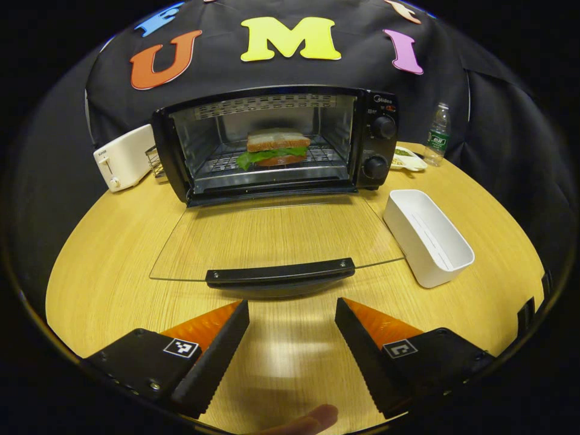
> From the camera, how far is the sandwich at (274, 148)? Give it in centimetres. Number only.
31
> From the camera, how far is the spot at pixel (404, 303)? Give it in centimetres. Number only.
17
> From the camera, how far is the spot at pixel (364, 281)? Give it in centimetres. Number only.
20
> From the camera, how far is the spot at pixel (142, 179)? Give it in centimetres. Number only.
45
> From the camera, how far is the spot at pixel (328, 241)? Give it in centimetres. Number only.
26
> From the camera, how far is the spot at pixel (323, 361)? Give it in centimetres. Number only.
13
